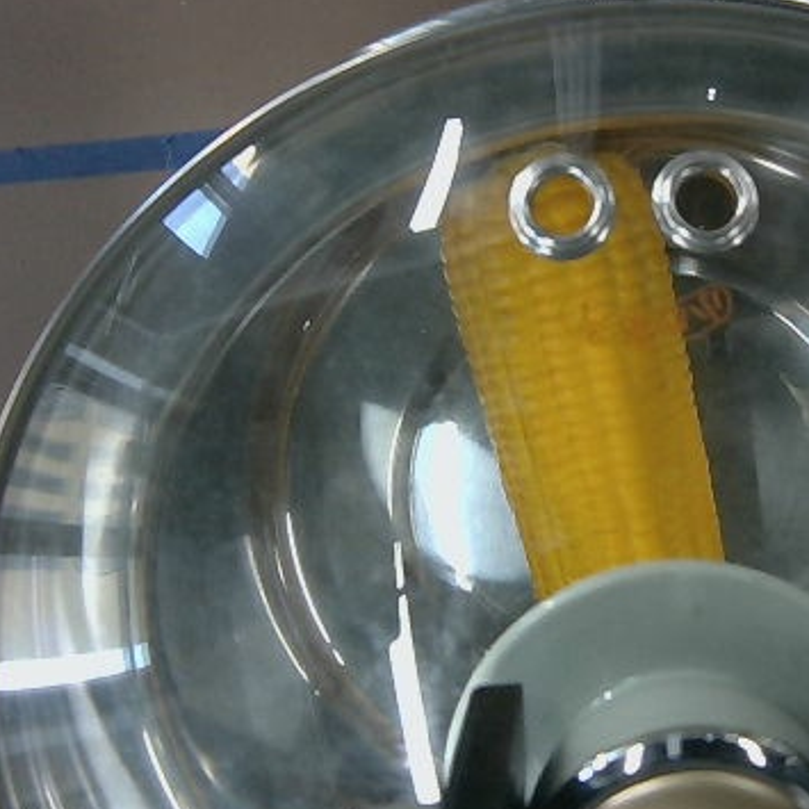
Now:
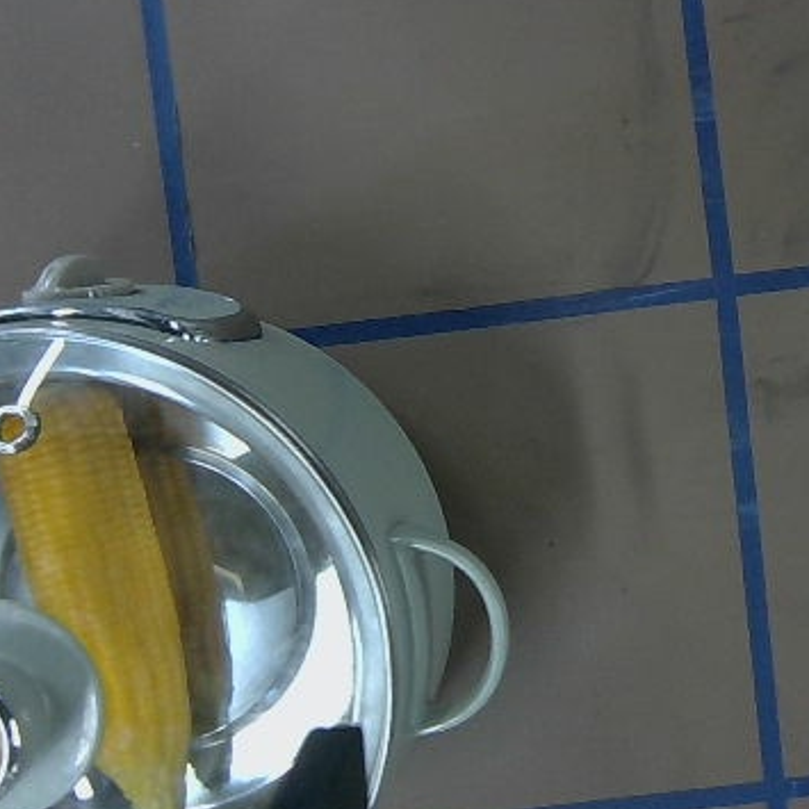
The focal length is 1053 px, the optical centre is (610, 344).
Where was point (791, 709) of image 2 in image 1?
out of view
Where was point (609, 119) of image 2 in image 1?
out of view
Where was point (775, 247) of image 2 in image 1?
out of view
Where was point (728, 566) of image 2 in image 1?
out of view
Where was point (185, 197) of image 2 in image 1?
out of view
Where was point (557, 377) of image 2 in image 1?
out of view
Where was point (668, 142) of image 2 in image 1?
out of view
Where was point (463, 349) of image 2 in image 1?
out of view
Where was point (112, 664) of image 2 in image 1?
hidden
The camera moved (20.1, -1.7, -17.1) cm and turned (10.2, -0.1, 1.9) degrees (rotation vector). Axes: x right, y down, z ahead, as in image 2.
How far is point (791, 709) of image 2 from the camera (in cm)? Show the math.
In image 1: out of view, so can't triangulate
Depth ≈ 49.3 cm
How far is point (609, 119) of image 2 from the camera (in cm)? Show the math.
In image 1: out of view, so can't triangulate
Depth ≈ 47.6 cm
